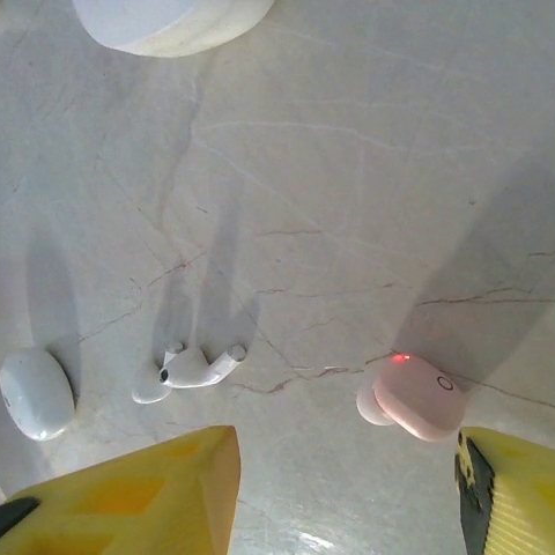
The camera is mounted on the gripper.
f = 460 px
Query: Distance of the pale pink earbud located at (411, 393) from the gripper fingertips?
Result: 21 mm
